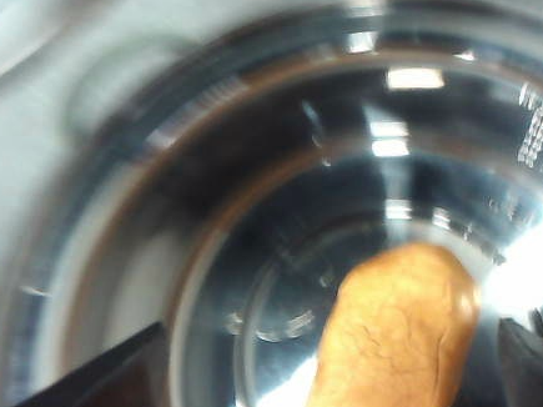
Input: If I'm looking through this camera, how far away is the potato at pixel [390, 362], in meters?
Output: Its depth is about 0.182 meters.
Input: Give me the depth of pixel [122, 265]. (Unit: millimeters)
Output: The depth is 225 millimeters.
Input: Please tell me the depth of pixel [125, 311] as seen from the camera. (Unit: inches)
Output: Around 9.1 inches.
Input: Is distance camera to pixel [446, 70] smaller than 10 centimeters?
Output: no
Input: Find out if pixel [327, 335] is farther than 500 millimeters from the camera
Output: no
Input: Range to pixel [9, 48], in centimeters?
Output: Somewhere near 41.3 centimeters.
